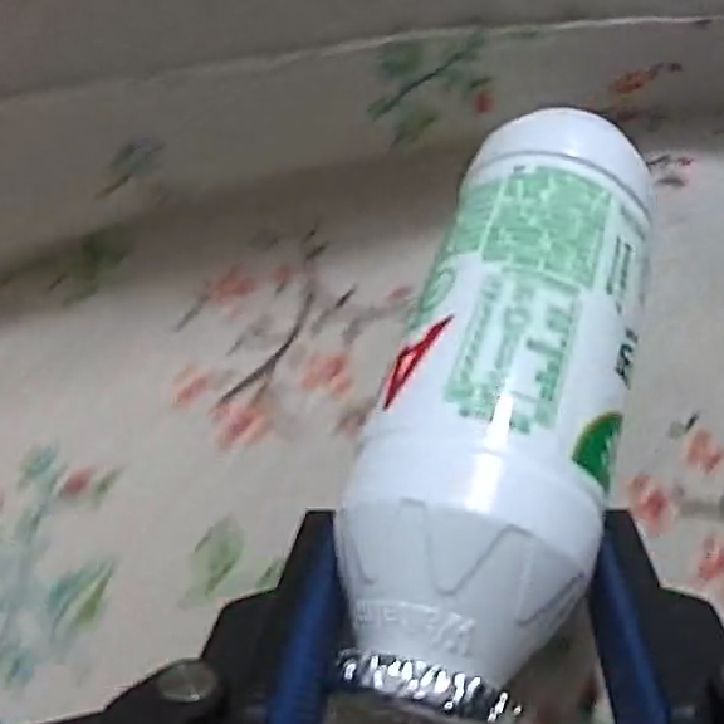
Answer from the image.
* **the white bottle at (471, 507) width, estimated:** 0.035 m
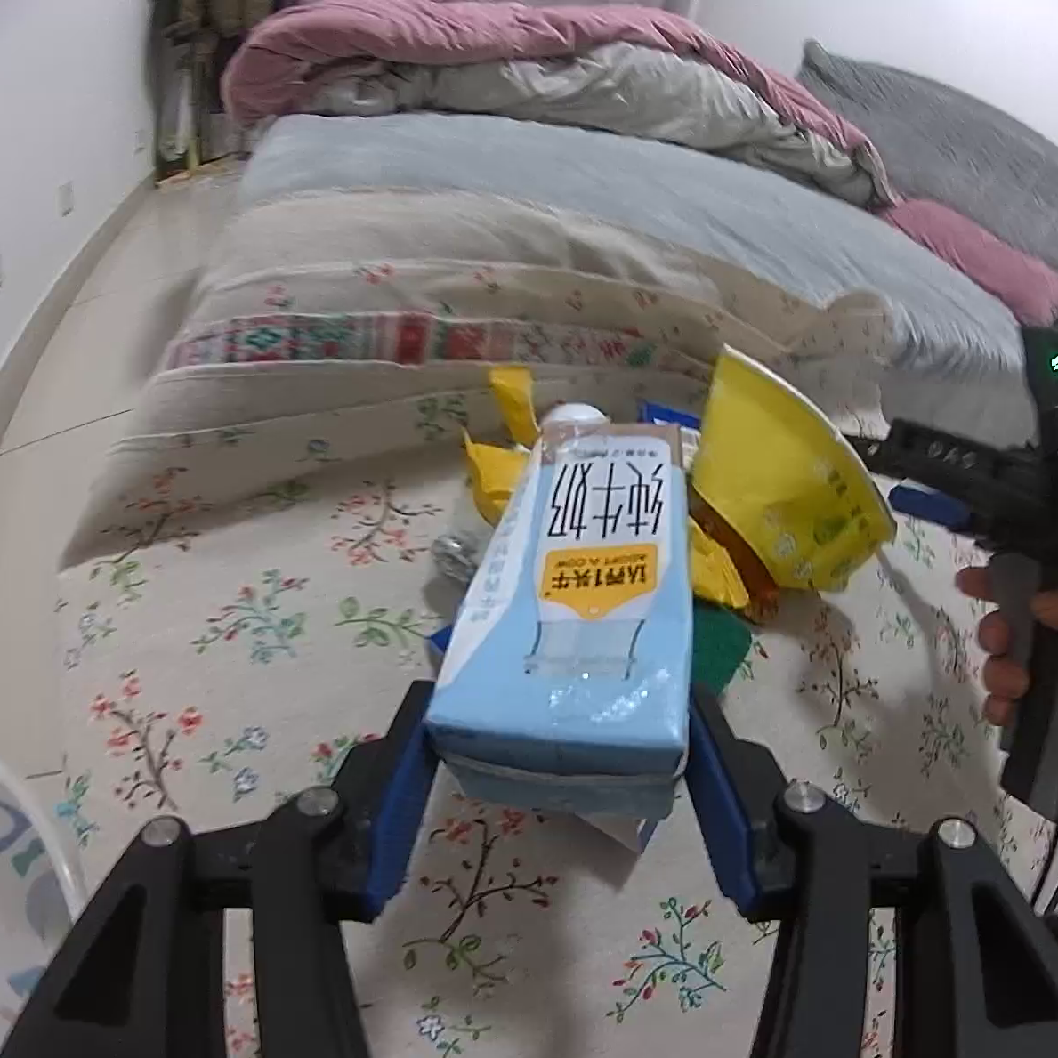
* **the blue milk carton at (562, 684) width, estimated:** 0.048 m
